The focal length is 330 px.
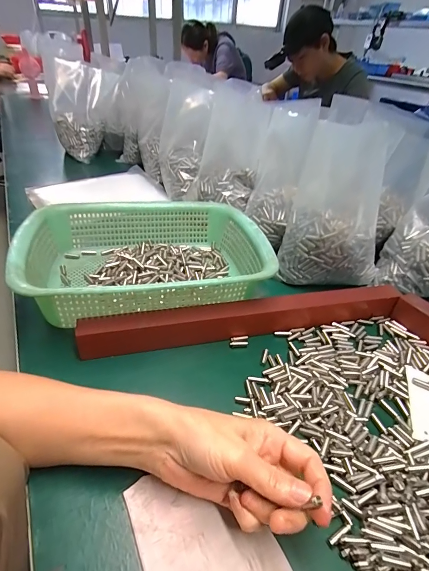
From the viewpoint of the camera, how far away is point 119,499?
24.4cm

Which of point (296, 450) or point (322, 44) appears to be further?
point (322, 44)

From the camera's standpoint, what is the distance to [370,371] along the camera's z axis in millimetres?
356

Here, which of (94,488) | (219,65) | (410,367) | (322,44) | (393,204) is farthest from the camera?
(219,65)

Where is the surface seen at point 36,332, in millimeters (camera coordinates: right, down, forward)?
(-208, 55, 382)

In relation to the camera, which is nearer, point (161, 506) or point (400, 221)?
point (161, 506)

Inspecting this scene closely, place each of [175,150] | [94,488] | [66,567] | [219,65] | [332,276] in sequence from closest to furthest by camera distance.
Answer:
[66,567] < [94,488] < [332,276] < [175,150] < [219,65]

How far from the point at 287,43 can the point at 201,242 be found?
1150 mm

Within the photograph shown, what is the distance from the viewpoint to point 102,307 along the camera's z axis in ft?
1.134

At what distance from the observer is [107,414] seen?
239 millimetres

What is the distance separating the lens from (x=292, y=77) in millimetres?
1355

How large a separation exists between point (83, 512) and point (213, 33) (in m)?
2.387

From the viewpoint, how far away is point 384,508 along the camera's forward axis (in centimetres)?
24.1

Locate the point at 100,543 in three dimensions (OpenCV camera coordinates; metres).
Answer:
(-0.078, 0.177, 0.223)

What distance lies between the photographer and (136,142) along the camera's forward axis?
830 mm

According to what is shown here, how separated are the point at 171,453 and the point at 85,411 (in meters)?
0.072

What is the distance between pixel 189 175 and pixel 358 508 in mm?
605

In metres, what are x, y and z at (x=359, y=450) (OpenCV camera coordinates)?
(0.124, 0.142, 0.280)

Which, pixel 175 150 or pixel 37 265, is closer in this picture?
pixel 37 265

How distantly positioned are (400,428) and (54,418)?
0.301 meters

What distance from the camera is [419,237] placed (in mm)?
451

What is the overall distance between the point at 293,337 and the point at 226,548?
22.6cm

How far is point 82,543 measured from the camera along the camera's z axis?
222 mm
